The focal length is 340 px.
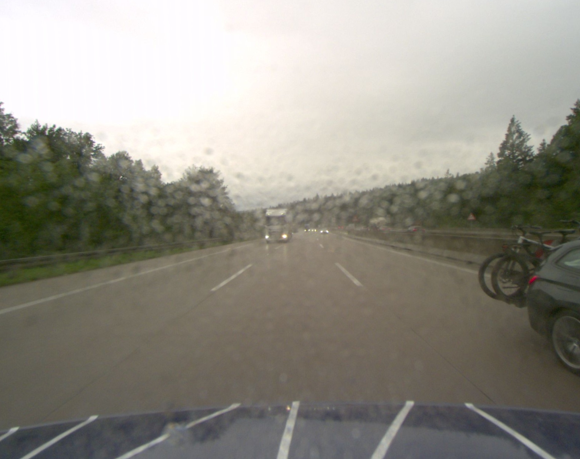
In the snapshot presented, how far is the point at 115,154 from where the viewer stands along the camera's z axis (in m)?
69.5

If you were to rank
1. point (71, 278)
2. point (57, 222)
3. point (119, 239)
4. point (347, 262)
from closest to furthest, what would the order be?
1. point (71, 278)
2. point (347, 262)
3. point (57, 222)
4. point (119, 239)

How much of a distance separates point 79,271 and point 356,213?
1814 inches

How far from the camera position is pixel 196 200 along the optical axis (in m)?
45.0

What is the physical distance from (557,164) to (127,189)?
323ft

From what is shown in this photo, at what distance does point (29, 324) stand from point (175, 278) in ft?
19.0

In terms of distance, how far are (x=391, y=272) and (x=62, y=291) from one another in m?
10.4

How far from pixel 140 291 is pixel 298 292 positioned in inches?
180

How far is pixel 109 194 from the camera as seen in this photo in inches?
1076

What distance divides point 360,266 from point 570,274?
9.51 metres

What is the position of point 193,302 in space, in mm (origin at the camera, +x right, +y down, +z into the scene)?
(-2268, 1720, 7957)

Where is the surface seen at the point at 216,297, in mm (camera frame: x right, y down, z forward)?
(-1853, 1701, 8424)

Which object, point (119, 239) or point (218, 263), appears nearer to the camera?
point (218, 263)

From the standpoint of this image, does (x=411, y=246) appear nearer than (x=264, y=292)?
No

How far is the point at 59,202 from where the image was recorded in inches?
820

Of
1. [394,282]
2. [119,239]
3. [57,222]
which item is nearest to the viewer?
[394,282]

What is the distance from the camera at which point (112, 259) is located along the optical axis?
1792cm

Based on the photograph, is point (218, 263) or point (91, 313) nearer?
point (91, 313)

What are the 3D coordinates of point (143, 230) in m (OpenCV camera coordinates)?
(-12.69, 0.13, 29.31)

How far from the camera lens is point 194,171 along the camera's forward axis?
44081 mm

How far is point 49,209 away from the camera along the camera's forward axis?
20.0m

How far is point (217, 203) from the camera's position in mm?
46218

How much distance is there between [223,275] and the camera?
12384 mm
